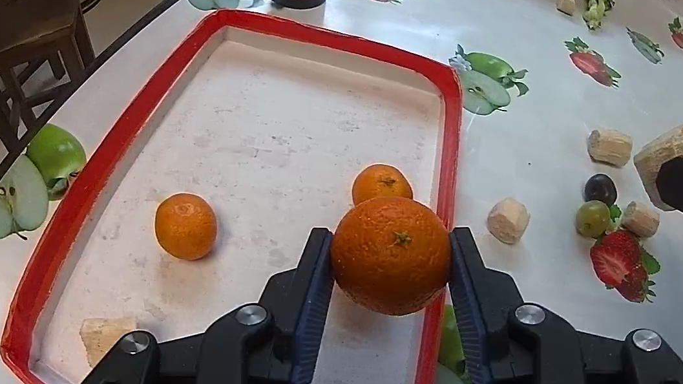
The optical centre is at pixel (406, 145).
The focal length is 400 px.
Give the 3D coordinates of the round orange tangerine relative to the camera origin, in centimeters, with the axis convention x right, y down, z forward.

0.1, 3.2, 10.4

